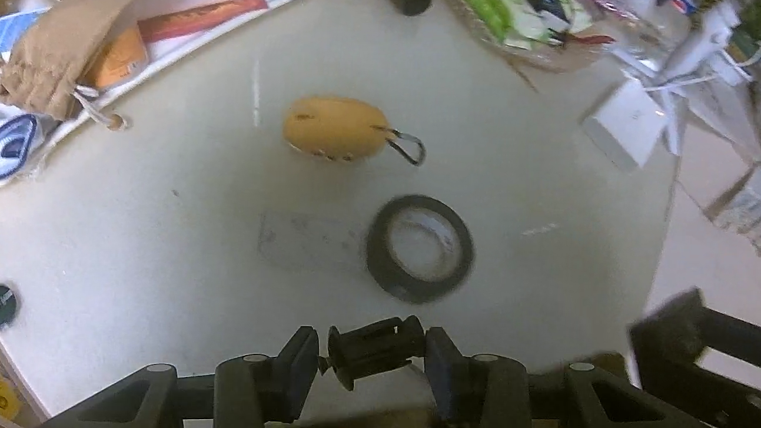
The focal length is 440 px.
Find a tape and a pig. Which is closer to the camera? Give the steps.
Tape: pixel (421, 256), depth: about 30.2 cm
Pig: pixel (334, 132), depth: about 27.3 cm
Compare the depths: 27.3 < 30.2
Closer: pig
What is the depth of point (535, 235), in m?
0.339
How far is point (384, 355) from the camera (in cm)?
14.6
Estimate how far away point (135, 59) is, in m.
0.268
